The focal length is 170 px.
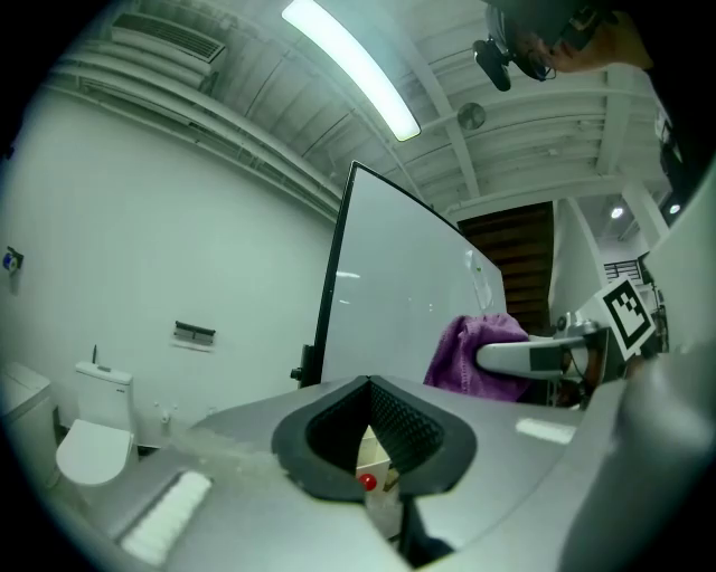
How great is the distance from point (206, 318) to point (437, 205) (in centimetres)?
263.7

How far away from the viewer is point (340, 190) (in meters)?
1.532

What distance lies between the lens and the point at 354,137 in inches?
49.21

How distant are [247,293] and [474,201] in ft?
7.763

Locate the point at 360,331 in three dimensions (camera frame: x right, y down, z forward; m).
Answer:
(-0.005, 0.088, 0.371)

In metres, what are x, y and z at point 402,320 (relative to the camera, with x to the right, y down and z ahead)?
(0.103, 0.075, 0.440)

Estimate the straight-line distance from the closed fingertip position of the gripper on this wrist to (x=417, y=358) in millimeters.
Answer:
388

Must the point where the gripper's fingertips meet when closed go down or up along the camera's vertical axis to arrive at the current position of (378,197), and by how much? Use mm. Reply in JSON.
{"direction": "up", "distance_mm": 352}

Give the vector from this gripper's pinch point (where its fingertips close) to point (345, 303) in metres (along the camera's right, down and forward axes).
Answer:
(-0.047, -0.028, 0.255)

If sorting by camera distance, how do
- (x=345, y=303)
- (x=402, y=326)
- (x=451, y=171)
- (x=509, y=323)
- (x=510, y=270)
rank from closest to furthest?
(x=509, y=323)
(x=345, y=303)
(x=402, y=326)
(x=451, y=171)
(x=510, y=270)

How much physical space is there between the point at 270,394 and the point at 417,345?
139.7 centimetres

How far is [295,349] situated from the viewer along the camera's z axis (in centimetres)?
146.7

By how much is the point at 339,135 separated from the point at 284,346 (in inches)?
78.92

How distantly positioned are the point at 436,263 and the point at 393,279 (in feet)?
0.762

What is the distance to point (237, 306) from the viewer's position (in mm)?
1162

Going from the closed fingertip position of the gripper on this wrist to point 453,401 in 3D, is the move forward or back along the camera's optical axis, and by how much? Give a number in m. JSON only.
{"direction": "back", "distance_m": 0.043}

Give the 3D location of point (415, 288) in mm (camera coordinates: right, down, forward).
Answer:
(155, -9, 489)

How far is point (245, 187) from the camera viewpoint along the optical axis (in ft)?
4.184

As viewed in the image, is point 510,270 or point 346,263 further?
point 510,270

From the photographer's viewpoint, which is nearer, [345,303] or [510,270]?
[345,303]

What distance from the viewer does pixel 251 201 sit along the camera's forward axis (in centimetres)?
131.9

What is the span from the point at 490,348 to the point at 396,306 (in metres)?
0.310

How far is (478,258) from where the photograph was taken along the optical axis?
0.795m

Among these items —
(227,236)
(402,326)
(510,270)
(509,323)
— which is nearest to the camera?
(509,323)

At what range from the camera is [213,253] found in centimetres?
106.0

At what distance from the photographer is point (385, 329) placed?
407mm

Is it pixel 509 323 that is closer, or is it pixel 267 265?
pixel 509 323
